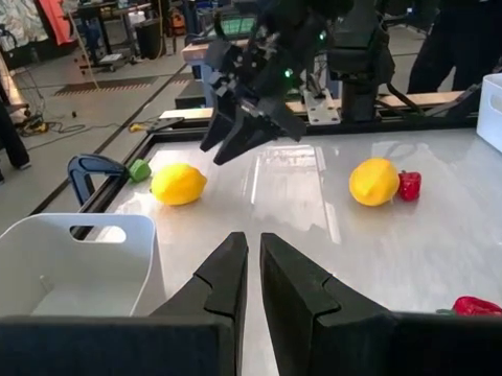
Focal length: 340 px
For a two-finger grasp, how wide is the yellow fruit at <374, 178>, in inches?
Around 2.1 in.

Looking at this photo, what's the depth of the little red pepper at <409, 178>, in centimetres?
Around 38.6 cm.

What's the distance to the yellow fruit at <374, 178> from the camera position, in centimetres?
Around 36.6 cm.

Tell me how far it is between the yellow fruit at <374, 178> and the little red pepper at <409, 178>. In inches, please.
Around 2.1 in.

